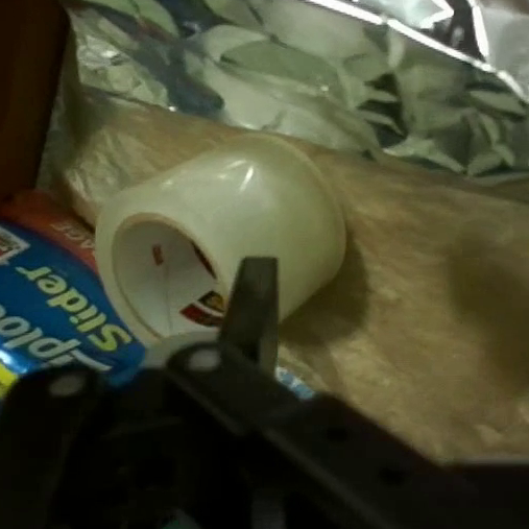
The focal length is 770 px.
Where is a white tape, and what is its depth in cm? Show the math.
Location: (242, 202)
Opposite edges: (110, 298), (333, 194)
Size in the image = √((333 − 110)² + (298 − 194)²) = 246 px
Actual size ≈ 7.3 cm
Distance = focal length × actual size / size in the image = 770 × 7.3 / 246 = 22.8 cm
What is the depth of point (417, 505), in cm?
7.9
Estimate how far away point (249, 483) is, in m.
0.097
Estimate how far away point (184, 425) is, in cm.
11.1
